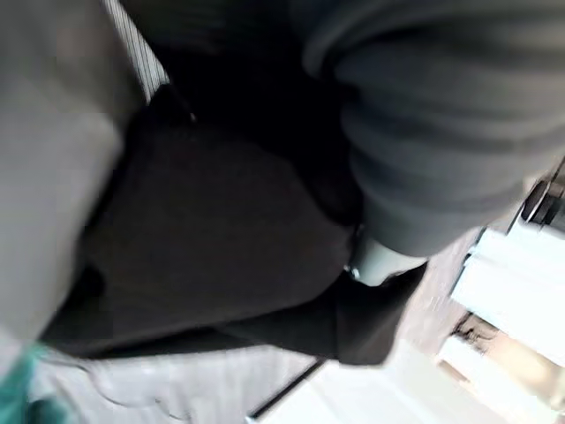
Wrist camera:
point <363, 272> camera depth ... 4 in
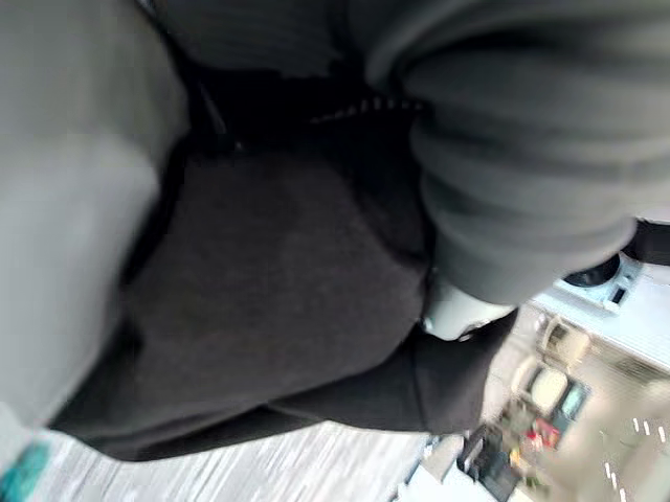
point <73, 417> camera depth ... 4 in
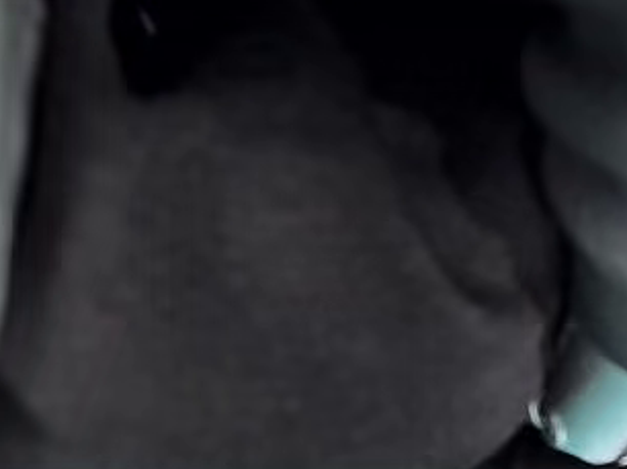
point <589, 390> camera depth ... 3 in
